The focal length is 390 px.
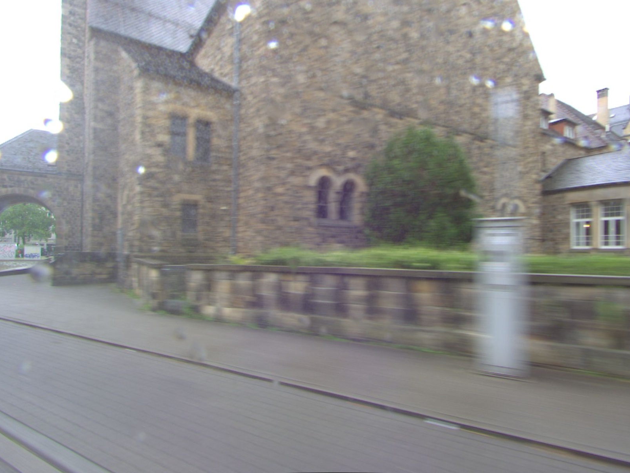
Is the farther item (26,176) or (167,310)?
(26,176)

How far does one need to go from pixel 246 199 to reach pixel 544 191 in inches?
745

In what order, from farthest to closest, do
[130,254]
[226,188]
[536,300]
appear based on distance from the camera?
[226,188] > [130,254] > [536,300]

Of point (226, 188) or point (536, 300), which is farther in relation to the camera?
point (226, 188)

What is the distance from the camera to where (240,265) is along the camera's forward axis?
7.40 meters

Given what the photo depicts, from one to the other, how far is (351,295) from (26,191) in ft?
106

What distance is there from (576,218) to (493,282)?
73.0 feet

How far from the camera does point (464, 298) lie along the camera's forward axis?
507 cm

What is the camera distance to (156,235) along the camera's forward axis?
1265cm

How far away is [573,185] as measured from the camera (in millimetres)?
21732

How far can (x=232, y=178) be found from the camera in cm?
1403

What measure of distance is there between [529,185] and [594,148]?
12811 mm

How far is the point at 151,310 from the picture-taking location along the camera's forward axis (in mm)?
8917

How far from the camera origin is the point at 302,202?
12.8 meters

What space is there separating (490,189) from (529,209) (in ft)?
11.0

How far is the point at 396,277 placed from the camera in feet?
18.6

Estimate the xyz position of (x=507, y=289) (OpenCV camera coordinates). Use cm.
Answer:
(222, 59, 434)

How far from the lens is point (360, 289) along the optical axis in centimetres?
598

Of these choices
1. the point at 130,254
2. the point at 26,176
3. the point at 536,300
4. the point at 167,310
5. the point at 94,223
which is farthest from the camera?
the point at 26,176

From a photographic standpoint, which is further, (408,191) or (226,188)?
(226,188)

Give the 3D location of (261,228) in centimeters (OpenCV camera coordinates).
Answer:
(-166, -22, 1209)

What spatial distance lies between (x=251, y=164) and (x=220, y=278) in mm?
5969

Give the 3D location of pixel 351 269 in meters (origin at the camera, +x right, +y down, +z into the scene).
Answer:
(0.57, 0.49, 6.05)
